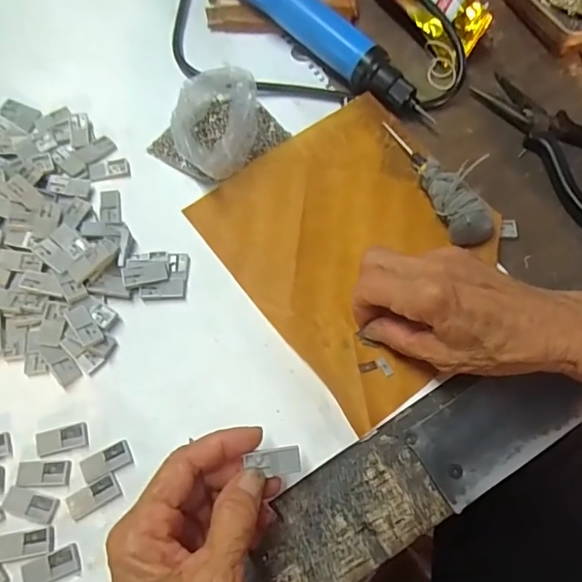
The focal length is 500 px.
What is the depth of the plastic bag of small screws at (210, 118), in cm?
36.1
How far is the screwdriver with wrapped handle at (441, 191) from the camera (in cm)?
35.6
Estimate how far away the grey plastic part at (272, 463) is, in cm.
24.8
